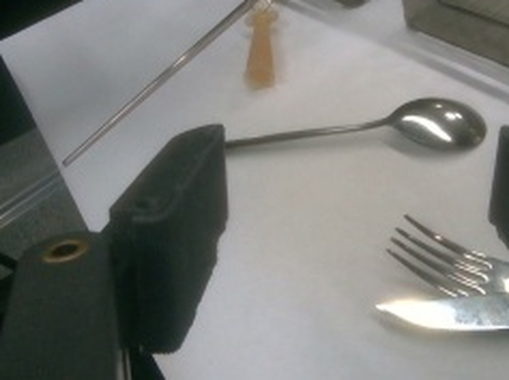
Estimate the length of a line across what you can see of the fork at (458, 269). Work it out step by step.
True size ≈ 2.1 cm
Edge pixels: (448, 292), (468, 249)
Size in pixels = sqrt((468 - 448)^2 + (292 - 249)^2) = 47 px
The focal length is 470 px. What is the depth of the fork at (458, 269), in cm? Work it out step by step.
Distance from the camera = focal length * true size / size in pixels = 470 * 2.1 / 47 = 21.0 cm
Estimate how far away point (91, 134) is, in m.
0.33
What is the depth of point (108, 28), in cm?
43.6
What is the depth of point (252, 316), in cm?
20.7
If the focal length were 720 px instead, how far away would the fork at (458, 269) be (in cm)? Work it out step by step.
Distance from the camera = focal length * true size / size in pixels = 720 * 2.1 / 47 = 32.2 cm
